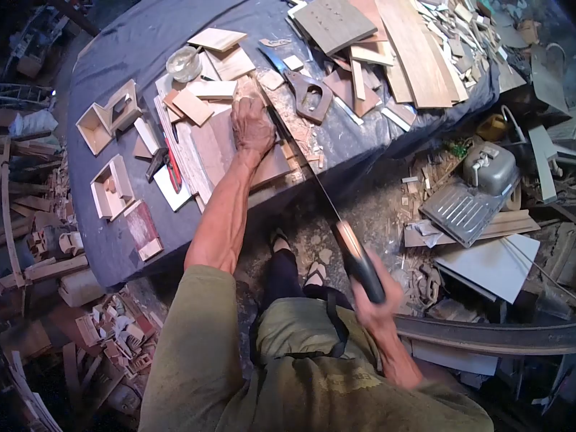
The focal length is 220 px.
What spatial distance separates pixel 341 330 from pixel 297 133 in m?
0.456

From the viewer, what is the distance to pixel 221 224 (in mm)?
288

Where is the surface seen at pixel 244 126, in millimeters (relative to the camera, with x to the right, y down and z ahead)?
(-80, -165, 378)

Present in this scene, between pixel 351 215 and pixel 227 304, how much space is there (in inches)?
45.13

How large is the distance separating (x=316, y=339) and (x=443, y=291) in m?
1.290

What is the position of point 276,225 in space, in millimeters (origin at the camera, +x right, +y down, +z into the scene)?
(-67, 54, 1259)

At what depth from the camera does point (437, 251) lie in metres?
1.190

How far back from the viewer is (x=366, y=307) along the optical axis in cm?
28.0

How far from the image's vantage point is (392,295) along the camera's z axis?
11.06 inches

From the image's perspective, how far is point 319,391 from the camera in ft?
0.611

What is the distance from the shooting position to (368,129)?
477mm

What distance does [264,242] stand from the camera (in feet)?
4.339

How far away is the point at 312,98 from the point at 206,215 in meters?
0.382

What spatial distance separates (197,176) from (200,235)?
23.3cm

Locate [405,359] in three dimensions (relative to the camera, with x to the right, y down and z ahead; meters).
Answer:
(0.204, 0.252, 0.285)

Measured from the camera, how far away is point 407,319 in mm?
1089

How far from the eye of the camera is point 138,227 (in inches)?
18.30

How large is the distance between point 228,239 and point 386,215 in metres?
1.188
